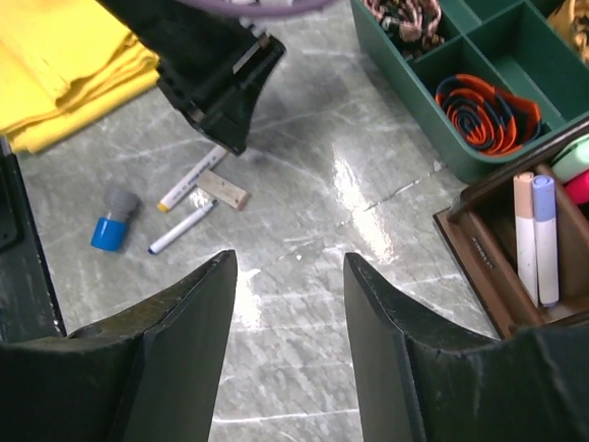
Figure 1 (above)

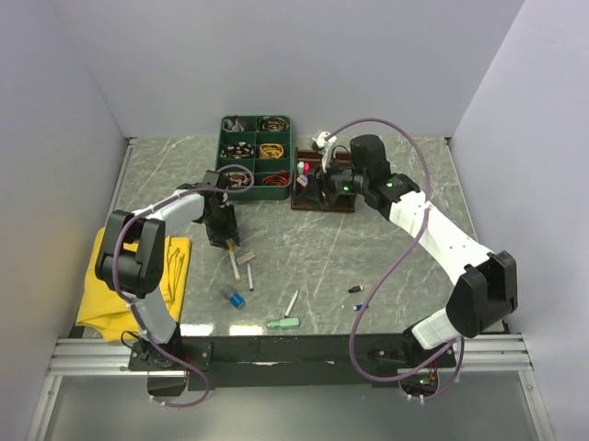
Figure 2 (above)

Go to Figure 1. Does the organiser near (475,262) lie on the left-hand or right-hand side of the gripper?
right

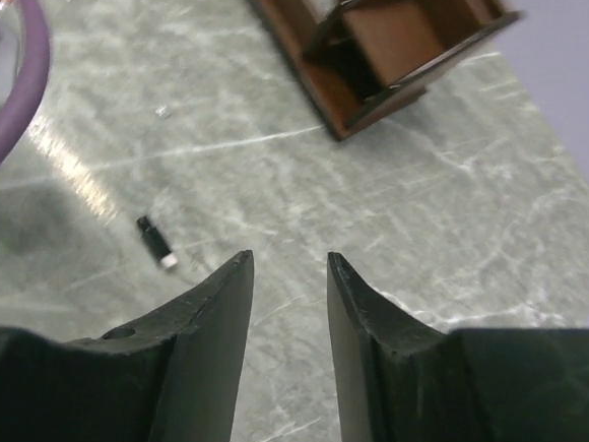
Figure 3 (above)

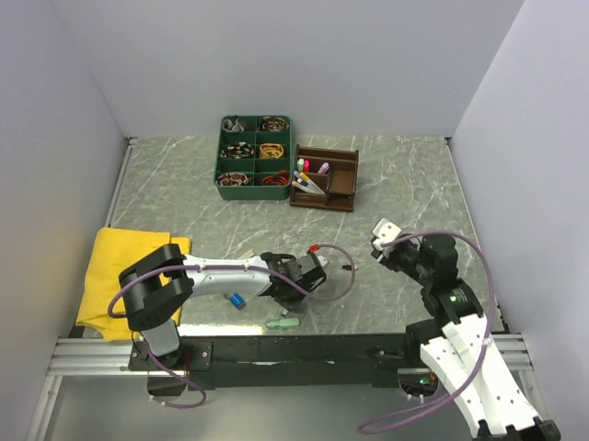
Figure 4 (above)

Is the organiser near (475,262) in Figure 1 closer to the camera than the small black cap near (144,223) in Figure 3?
no

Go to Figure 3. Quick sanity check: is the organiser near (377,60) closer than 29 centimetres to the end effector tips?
yes

